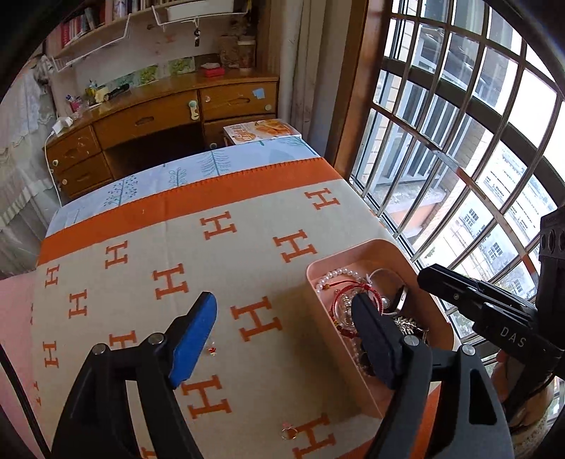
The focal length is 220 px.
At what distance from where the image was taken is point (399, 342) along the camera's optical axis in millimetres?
71

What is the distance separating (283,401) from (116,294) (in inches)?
9.84

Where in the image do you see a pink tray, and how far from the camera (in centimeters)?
(348, 253), 24.8 centimeters

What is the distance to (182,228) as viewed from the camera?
11.89 inches

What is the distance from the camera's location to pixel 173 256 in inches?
10.72

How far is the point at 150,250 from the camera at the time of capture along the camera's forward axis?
0.903 ft

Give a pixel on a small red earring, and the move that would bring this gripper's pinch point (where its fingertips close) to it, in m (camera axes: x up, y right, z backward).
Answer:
(211, 350), offset (-0.085, -0.075, -0.075)

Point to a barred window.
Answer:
(459, 141)

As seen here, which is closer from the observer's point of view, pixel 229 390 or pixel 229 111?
pixel 229 390

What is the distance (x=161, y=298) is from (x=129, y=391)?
131mm

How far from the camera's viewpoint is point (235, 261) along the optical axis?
0.903ft

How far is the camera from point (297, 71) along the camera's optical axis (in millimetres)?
716

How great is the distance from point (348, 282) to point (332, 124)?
2.452 ft

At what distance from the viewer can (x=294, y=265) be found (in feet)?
0.910

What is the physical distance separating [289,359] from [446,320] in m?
0.186

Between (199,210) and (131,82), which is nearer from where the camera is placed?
(199,210)

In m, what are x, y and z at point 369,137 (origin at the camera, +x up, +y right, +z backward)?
(0.426, 0.369, -0.782)

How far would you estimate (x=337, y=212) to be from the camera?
340 mm

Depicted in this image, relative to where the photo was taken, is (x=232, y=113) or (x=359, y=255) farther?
(x=232, y=113)

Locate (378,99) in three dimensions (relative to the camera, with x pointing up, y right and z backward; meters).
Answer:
(0.525, 0.363, -0.630)

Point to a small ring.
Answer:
[289,432]
